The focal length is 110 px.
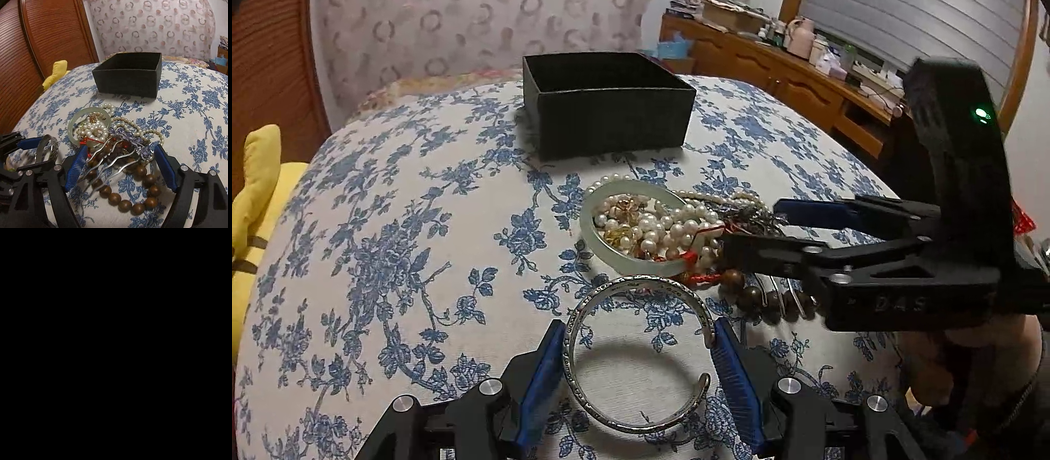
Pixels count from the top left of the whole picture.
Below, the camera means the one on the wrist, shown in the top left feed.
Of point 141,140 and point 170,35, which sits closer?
point 141,140

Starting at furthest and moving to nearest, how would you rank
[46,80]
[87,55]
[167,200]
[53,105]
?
[87,55] > [46,80] > [53,105] > [167,200]

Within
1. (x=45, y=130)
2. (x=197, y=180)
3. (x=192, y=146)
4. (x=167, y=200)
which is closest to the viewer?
(x=197, y=180)

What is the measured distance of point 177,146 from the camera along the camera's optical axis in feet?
0.387

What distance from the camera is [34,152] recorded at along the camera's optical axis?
164 millimetres

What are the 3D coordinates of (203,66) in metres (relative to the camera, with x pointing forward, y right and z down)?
(0.800, 0.987, -0.554)

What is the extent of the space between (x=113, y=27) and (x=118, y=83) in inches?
84.14

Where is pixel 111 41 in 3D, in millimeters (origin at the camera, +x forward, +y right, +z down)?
(1840, -76, -1479)

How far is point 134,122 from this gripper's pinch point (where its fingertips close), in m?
0.052

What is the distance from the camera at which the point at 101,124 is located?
0.544 feet

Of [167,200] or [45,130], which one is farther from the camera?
[45,130]

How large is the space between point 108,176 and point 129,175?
0.084 feet

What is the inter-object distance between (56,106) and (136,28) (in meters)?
2.042

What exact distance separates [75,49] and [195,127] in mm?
1253

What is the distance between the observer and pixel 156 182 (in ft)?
0.311

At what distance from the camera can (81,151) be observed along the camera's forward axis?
99 millimetres

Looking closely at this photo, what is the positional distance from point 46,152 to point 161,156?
185 millimetres

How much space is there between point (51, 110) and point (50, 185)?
240 mm

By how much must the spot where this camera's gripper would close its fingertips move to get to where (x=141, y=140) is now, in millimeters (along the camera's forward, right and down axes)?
(1, 24, -9)

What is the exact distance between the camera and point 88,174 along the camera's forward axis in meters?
0.115

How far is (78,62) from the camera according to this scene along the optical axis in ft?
3.555

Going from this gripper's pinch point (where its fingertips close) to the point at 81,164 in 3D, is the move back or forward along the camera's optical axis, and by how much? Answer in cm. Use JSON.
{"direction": "back", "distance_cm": 3.4}

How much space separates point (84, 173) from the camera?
0.399ft

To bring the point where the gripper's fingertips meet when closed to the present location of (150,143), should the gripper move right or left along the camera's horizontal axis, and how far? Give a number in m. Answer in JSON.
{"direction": "right", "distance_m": 0.038}

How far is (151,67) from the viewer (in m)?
0.257

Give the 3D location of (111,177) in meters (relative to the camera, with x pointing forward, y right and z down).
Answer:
(0.112, -0.005, 0.074)
